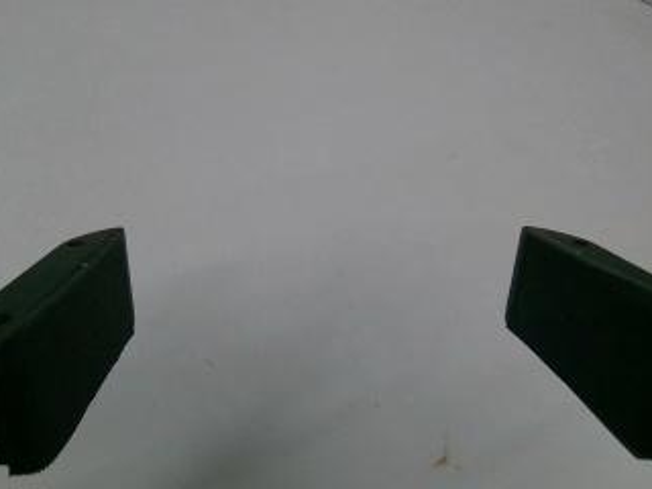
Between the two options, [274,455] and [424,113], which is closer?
[274,455]

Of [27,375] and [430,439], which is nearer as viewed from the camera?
[27,375]

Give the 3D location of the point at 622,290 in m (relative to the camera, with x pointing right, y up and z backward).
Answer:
(0.051, -0.008, -0.079)

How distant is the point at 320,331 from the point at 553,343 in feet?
0.247

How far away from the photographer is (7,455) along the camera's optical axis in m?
0.060

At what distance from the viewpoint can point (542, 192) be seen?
0.682ft

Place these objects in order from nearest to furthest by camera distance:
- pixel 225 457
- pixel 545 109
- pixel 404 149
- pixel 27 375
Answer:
pixel 27 375, pixel 225 457, pixel 404 149, pixel 545 109

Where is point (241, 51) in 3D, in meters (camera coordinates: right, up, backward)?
(-0.045, 0.102, -0.232)

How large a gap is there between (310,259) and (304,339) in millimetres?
32

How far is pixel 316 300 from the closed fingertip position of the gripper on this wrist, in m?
0.049

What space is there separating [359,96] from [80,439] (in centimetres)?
18.9

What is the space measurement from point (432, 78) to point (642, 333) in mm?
199

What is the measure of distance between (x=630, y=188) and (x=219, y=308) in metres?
0.199

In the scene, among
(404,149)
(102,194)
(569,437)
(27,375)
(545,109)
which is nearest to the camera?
(27,375)

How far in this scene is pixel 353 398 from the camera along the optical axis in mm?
140

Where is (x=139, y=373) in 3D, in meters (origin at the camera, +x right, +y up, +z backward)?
(-0.058, -0.040, -0.132)

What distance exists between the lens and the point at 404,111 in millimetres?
225

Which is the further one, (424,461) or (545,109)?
(545,109)

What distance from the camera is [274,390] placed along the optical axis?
13.7cm

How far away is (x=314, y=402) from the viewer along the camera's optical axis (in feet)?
0.450

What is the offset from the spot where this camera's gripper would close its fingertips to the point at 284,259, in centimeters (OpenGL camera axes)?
(-1.7, -0.4, -5.2)

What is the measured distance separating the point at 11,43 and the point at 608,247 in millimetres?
294

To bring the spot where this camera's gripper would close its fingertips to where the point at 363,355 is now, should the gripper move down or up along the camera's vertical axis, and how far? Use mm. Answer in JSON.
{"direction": "down", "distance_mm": 35}

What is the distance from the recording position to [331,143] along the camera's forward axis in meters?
0.203

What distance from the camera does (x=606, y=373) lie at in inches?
3.26

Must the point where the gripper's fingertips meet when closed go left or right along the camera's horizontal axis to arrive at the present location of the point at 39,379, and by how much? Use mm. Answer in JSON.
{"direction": "left", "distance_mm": 43}

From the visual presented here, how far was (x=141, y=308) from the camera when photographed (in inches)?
5.68
